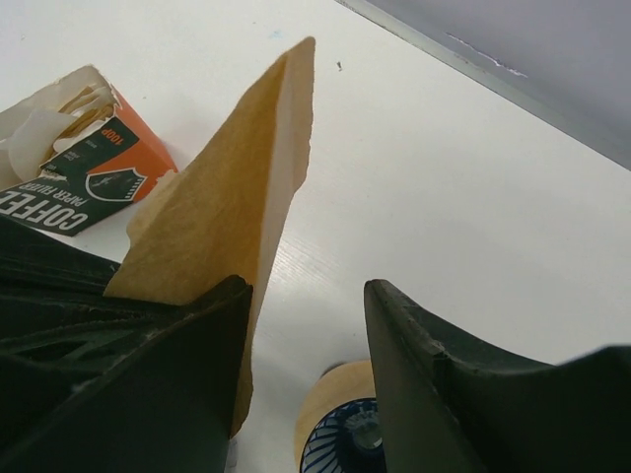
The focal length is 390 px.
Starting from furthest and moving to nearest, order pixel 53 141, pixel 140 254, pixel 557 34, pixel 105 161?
pixel 557 34
pixel 105 161
pixel 53 141
pixel 140 254

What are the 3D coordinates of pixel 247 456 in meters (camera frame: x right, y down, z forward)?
(-0.063, 0.218, 0.374)

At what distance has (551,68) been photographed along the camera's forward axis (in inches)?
16.25

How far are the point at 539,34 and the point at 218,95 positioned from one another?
0.34 meters

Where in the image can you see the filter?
[238, 198]

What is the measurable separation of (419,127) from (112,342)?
41.3 cm

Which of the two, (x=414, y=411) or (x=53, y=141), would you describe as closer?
(x=414, y=411)

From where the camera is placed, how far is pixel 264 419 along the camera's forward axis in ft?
1.25

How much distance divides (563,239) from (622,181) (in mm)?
98

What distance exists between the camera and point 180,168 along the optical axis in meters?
0.42

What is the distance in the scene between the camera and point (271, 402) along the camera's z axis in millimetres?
383

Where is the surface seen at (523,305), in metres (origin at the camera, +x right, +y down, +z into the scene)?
(0.219, 0.076, 0.401)

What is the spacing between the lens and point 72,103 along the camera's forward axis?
0.30 m

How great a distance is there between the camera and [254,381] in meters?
0.39

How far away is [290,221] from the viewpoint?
0.41 meters

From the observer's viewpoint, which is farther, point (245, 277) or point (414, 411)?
point (245, 277)

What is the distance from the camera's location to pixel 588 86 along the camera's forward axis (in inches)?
15.96

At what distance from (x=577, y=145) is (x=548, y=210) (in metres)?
0.09
